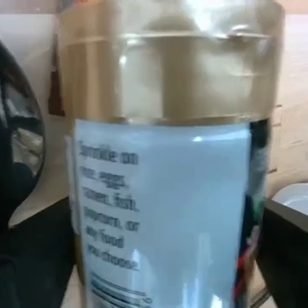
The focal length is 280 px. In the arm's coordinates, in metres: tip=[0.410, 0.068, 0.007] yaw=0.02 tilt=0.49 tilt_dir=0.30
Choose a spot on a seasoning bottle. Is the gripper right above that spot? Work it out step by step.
Seasoning bottle: pixel (165, 172)
Where the gripper would land: (166, 204)
Offset right in the image: about -0.025 m
Offset up in the image: about 0.026 m
Image right, in the arm's axes = (cos(yaw), sin(yaw)) = (cos(0.02), sin(0.02)) = (1.000, 0.020)
Image up, in the arm's axes = (-sin(yaw), cos(yaw)) = (-0.020, 1.000)
Move = offset right * image right + offset up * image up = -0.025 * (1.000, 0.020) + 0.026 * (-0.020, 1.000) = (-0.026, 0.025) m
Target = tip + move = (0.410, 0.068) + (-0.026, 0.025) = (0.384, 0.093) m
Distance to move = sqrt((-0.026)^2 + 0.025^2) = 0.036 m
Lined up (within 0.02 m)? 0.036 >= 0.02, so no
